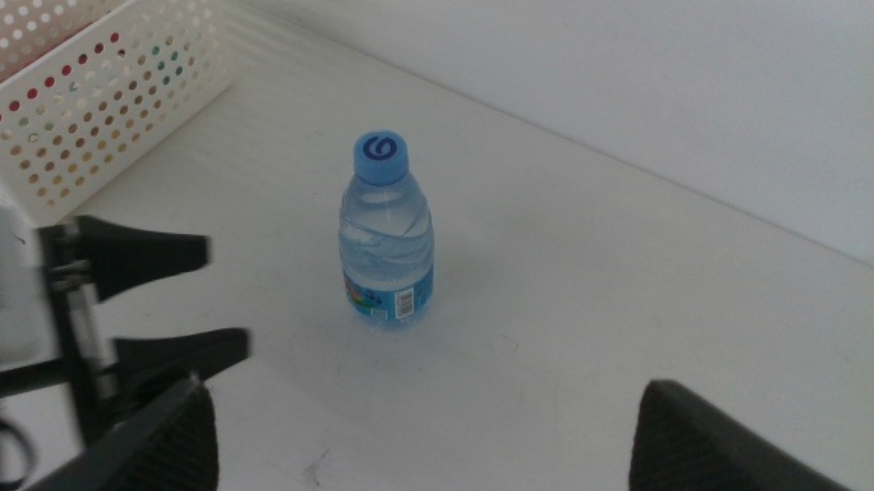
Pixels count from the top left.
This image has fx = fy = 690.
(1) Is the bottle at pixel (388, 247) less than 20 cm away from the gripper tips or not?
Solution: no
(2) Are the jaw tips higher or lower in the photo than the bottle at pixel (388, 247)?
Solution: lower
